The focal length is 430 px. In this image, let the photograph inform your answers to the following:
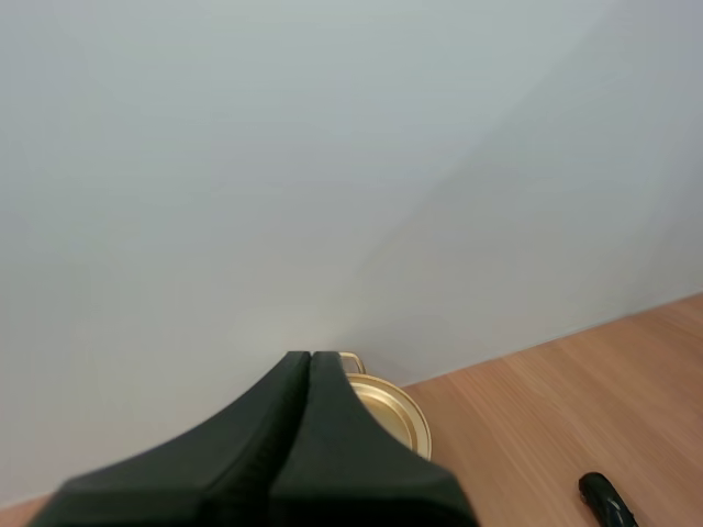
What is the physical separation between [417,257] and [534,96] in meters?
0.193

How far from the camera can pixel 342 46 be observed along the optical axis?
333mm

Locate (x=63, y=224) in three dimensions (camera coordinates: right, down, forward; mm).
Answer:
(-233, -30, 332)

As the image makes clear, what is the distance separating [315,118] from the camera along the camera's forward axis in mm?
354

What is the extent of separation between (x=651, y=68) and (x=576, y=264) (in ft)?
0.748

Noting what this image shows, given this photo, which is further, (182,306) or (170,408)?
(170,408)

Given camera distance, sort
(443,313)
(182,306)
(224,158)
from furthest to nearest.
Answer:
(443,313), (182,306), (224,158)

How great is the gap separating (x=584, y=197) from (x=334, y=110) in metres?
0.314

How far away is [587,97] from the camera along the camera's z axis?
42.4cm

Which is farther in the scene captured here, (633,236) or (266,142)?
(633,236)

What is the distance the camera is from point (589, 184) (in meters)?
0.481

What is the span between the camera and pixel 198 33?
299mm

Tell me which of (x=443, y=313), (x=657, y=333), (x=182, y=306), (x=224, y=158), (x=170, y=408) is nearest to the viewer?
(x=224, y=158)

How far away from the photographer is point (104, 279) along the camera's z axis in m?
0.364

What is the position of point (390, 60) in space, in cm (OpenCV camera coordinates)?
(2.6, -16.6, 35.0)

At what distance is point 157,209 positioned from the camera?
34.9 centimetres

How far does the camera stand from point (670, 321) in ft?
1.966

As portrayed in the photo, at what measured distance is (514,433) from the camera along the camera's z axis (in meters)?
0.470

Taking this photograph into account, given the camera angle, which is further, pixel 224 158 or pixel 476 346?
pixel 476 346

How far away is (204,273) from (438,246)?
9.35 inches

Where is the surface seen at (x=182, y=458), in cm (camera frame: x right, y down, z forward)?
(-2.6, 2.9, 6.2)

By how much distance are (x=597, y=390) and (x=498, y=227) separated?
0.236 m

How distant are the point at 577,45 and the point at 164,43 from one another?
0.357 metres
